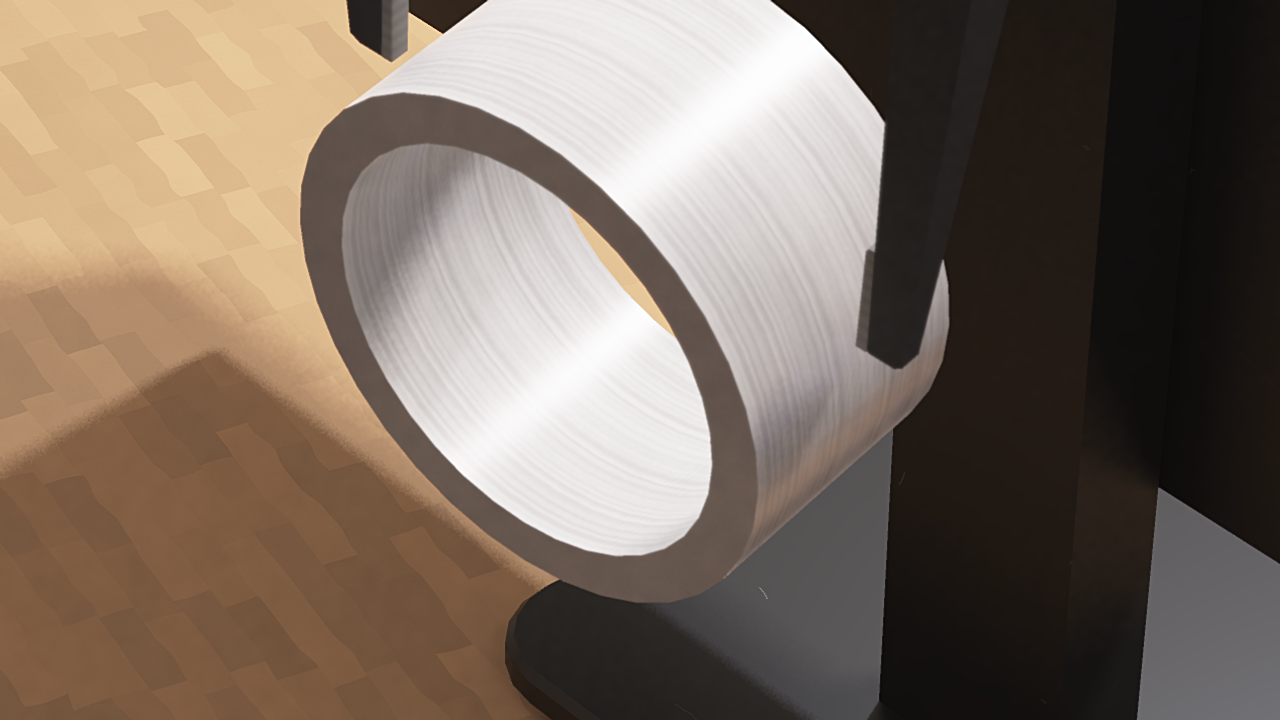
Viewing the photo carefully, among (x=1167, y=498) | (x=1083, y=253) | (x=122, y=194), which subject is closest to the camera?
(x=1083, y=253)

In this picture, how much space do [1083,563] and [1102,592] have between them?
1.3cm

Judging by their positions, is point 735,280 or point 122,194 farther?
point 122,194

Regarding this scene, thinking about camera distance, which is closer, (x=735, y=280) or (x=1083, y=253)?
(x=735, y=280)

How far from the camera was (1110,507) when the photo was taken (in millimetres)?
1001

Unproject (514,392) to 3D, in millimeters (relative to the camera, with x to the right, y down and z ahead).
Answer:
(-21, 5, 788)

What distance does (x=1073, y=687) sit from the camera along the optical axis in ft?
3.355

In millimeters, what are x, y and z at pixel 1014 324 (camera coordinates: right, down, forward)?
(77, -7, 986)

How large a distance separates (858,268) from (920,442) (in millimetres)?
300

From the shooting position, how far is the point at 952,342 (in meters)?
1.005

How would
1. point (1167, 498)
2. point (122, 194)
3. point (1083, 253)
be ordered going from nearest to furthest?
point (1083, 253) → point (1167, 498) → point (122, 194)

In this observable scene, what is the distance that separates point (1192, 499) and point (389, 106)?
0.320 metres

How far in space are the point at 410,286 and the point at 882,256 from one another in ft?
0.336

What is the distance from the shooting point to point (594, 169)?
0.710 m

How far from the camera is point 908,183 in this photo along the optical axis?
0.694 meters

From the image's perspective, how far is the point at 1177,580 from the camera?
43.84 inches

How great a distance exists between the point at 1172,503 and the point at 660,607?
12.9cm

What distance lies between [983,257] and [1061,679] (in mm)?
97

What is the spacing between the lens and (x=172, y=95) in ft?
4.282

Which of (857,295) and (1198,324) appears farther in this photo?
(1198,324)

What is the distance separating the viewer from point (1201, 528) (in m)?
1.130

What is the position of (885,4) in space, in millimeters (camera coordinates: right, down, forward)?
(53, -76, 1024)

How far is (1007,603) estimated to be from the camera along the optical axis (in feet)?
3.359
